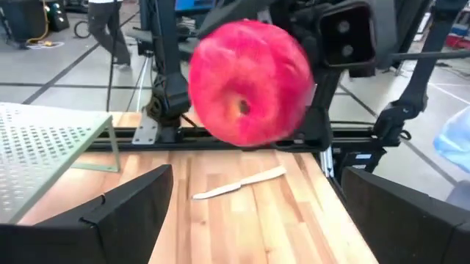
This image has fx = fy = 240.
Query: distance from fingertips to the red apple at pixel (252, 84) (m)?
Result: 0.048 m
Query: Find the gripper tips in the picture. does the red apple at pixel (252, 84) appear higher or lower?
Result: higher
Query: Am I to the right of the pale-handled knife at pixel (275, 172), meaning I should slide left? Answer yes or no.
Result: no
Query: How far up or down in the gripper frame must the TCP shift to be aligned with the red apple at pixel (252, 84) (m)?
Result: 0.037 m up
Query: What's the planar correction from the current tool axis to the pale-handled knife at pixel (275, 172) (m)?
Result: 0.074 m right / 0.209 m down
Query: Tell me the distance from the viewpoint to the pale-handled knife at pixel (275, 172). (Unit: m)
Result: 0.536 m
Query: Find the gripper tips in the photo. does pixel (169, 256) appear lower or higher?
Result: lower
